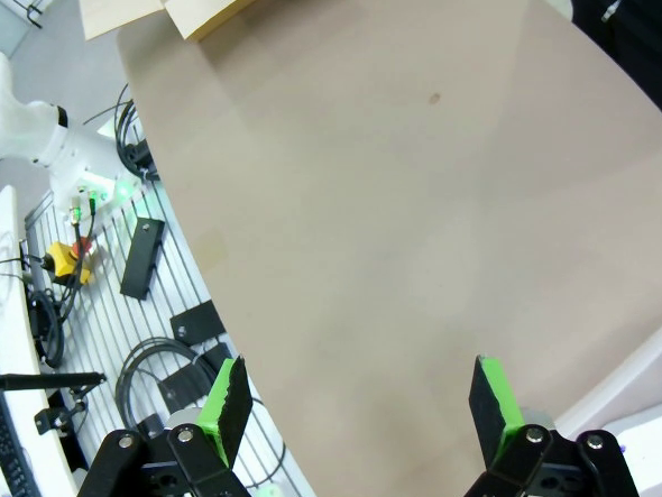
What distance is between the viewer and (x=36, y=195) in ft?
6.532

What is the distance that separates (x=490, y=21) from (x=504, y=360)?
0.426 meters

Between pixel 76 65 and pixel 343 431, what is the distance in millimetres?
3032

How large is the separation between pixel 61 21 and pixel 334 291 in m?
3.837

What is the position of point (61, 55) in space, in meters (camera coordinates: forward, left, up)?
(2.433, 2.115, 1.511)

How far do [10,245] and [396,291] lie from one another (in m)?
0.905

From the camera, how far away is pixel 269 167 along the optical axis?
0.499 metres

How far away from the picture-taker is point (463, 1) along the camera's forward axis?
475 millimetres

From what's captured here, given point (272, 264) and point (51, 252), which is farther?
point (51, 252)

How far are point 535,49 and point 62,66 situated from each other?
3.205m

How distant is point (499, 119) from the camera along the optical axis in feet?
1.402

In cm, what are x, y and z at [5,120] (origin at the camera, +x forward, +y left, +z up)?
(45.3, 49.5, 19.5)

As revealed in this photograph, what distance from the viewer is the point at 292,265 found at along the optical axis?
0.462 metres

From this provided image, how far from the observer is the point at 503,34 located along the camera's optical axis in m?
0.448

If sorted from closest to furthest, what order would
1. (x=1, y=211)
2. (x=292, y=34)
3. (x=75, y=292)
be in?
(x=292, y=34) < (x=75, y=292) < (x=1, y=211)

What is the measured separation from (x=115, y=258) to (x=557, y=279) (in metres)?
0.754

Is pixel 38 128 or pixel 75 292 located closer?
pixel 38 128

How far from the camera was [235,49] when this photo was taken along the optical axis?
0.568 m

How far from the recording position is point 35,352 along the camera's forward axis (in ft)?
2.260

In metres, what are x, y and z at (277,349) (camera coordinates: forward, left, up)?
(0.445, 0.060, -0.113)

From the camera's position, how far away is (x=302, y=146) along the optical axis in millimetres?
492

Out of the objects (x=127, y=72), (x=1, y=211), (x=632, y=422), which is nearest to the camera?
(x=632, y=422)

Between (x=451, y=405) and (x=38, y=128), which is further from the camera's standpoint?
(x=38, y=128)
